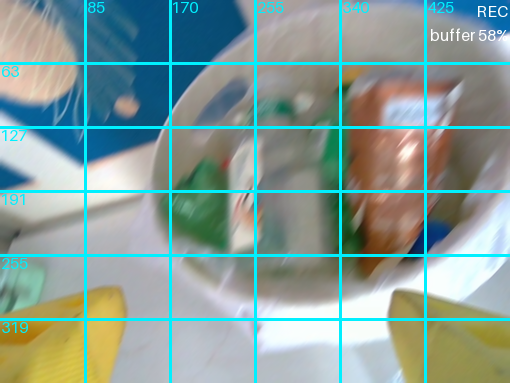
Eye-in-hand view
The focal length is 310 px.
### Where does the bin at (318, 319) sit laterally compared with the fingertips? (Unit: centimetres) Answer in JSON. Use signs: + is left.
{"left_cm": -3.4}

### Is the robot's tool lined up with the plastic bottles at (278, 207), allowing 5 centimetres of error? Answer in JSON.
{"result": true}

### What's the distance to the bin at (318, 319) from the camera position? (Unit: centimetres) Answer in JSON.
{"result_cm": 17.2}

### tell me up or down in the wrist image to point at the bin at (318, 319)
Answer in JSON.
{"result": "down"}

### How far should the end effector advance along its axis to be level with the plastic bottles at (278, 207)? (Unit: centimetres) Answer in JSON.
{"result_cm": 10.3}

